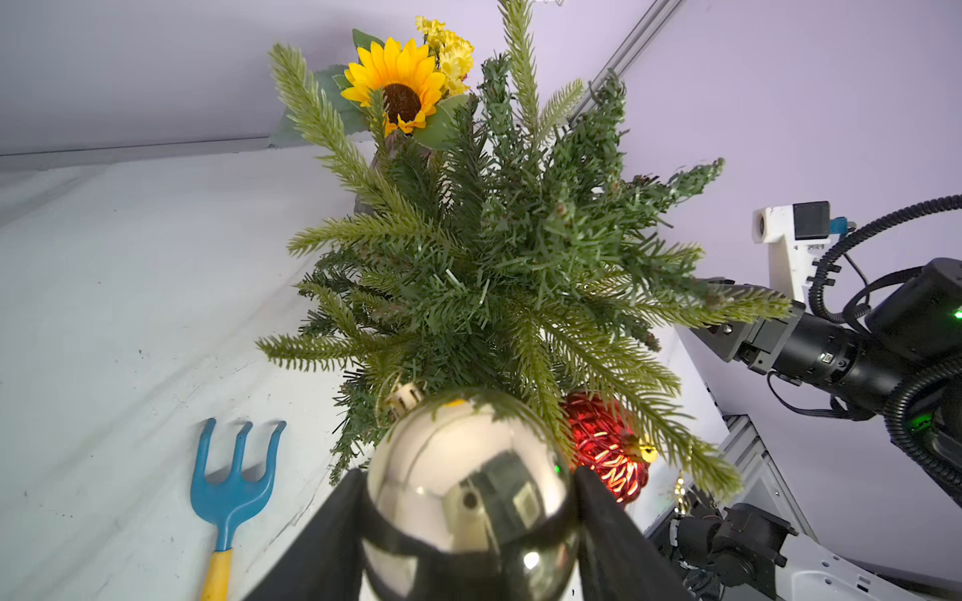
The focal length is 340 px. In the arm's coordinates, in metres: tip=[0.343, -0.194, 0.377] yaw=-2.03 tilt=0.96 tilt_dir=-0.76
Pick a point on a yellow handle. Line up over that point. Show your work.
Yellow handle: at (218, 572)
Where the gripper would land: (474, 487)
Offset right in the picture ~ -0.109 m
Offset up in the picture ~ -0.080 m
Picture right, in the arm's axes = (cos(yaw), sin(yaw)) = (cos(-2.03), sin(-2.03)) = (-0.443, -0.896)
Picture up, in the arm's axes = (-sin(yaw), cos(yaw)) = (0.896, -0.443)
Move = offset right * picture right + offset up * picture up = -0.109 * (-0.443, -0.896) + (-0.080) * (0.896, -0.443) = (-0.023, 0.133) m
Target = tip + move = (0.343, -0.194) + (-0.023, 0.133) = (0.320, -0.061) m
Length of the move = sqrt((-0.023)**2 + 0.133**2) = 0.135 m
Lined up to begin with (within 0.02 m)? 0.135 >= 0.02, so no
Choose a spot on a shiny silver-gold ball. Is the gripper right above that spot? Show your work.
Shiny silver-gold ball: at (469, 512)
Where the gripper would land: (474, 487)
Offset right in the picture ~ -0.011 m
Offset up in the picture ~ -0.002 m
Picture right, in the arm's axes = (cos(yaw), sin(yaw)) = (cos(-2.03), sin(-2.03)) = (-0.443, -0.896)
Picture up, in the arm's axes = (-sin(yaw), cos(yaw)) = (0.896, -0.443)
Move = offset right * picture right + offset up * picture up = -0.011 * (-0.443, -0.896) + (-0.002) * (0.896, -0.443) = (0.003, 0.011) m
Target = tip + move = (0.343, -0.194) + (0.003, 0.011) = (0.346, -0.183) m
Length of the move = sqrt(0.003**2 + 0.011**2) = 0.011 m
Lined up (within 0.02 m)? 0.011 < 0.02, so yes
